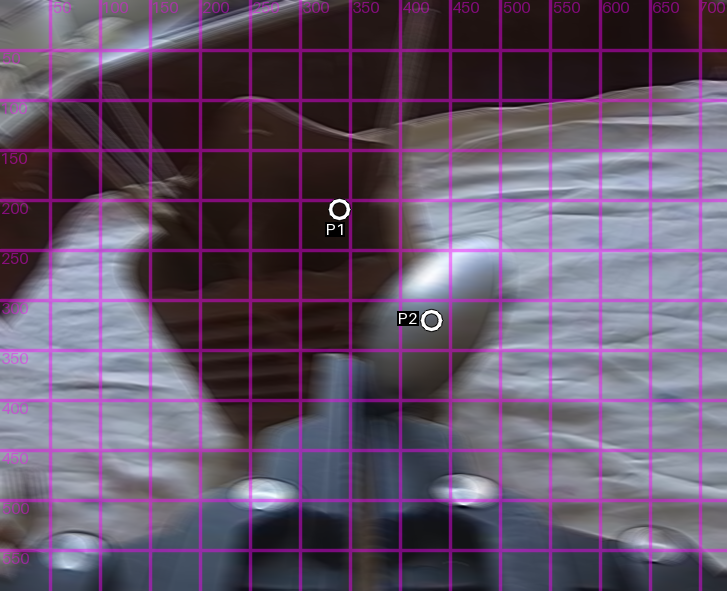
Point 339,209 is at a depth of 13.3 inches.
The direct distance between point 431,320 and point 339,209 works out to 9.5 inches.
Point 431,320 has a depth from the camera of 4.1 inches.
